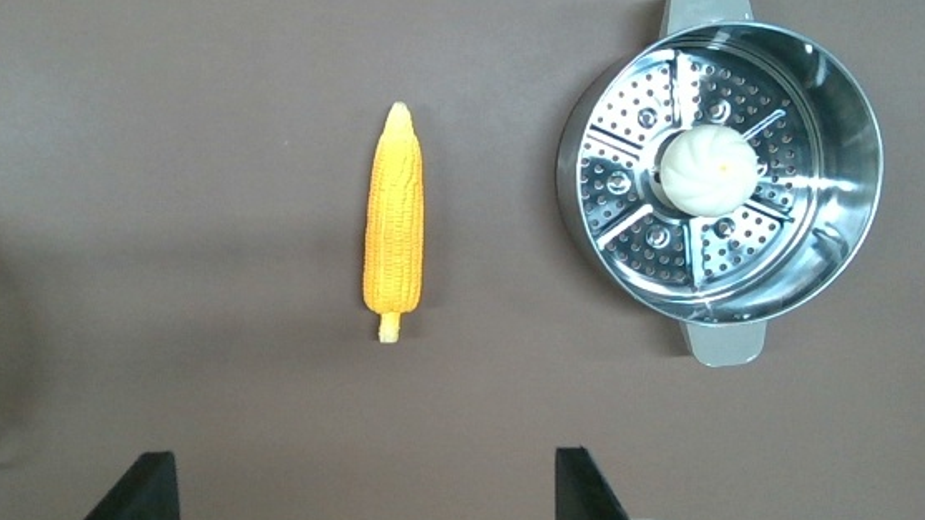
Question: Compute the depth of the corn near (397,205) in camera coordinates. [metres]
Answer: About 0.538 metres

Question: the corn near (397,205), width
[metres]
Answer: About 0.046 metres

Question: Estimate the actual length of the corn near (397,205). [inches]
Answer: About 8.2 inches

